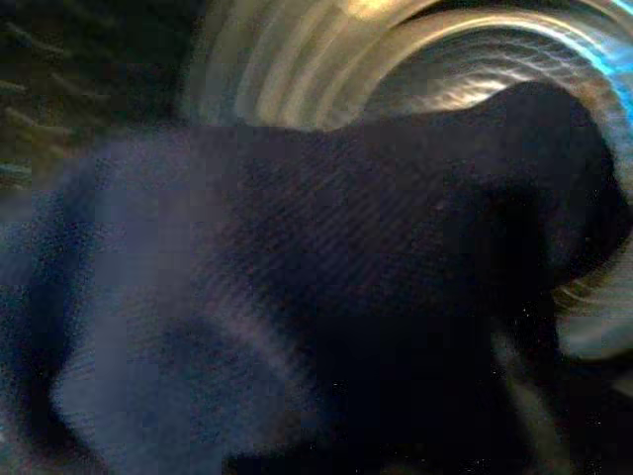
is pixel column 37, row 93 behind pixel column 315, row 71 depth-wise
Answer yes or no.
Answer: no
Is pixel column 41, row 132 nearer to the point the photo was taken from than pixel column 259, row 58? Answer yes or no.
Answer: yes
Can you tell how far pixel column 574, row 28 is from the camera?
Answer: about 36.6cm
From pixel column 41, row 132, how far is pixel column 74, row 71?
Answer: about 6.1cm
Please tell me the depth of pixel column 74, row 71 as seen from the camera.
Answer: about 35.0cm
